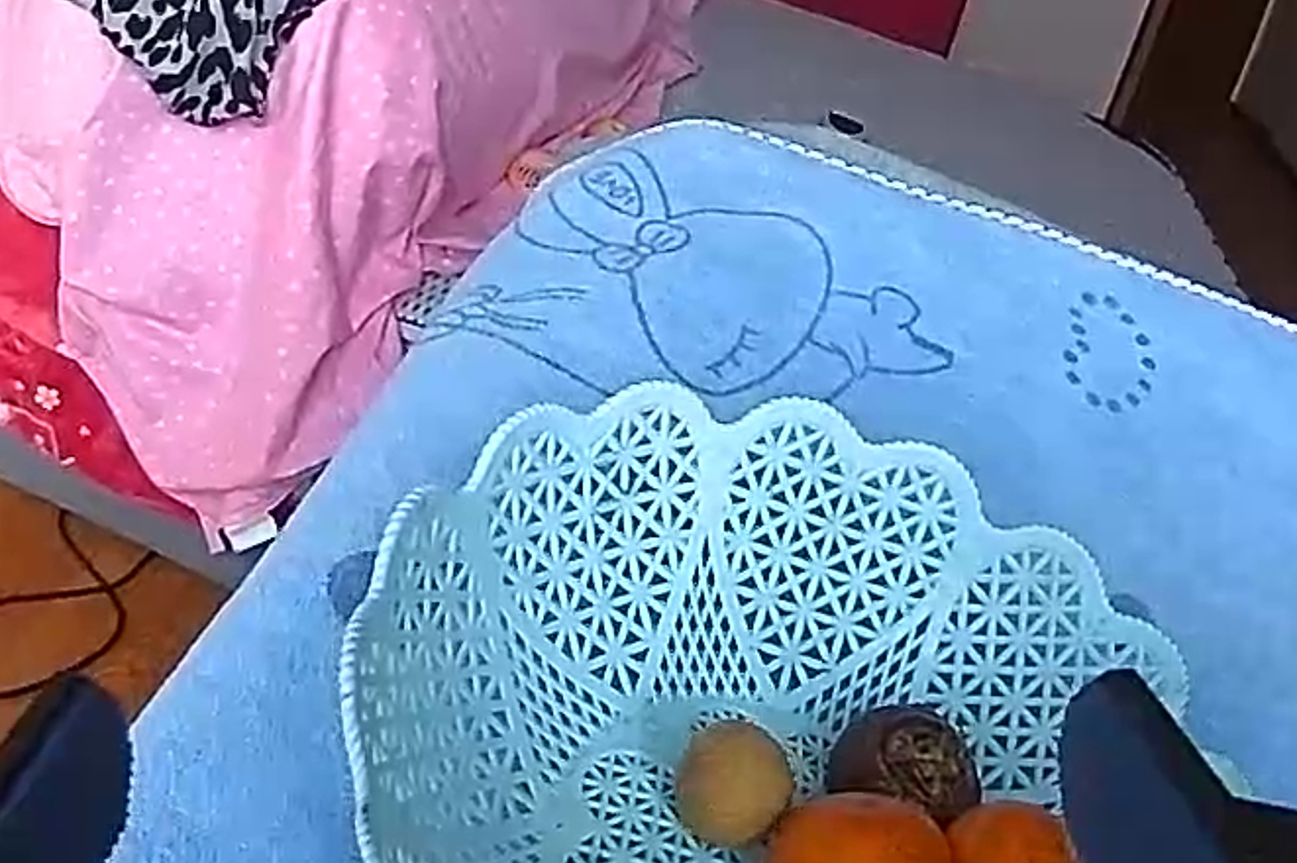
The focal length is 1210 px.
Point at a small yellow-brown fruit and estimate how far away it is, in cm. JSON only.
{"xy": [732, 783], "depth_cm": 25.3}
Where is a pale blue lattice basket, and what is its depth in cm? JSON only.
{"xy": [634, 571], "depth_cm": 29.9}
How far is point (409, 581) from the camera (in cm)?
23.9
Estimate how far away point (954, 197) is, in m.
0.563
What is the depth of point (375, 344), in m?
1.145
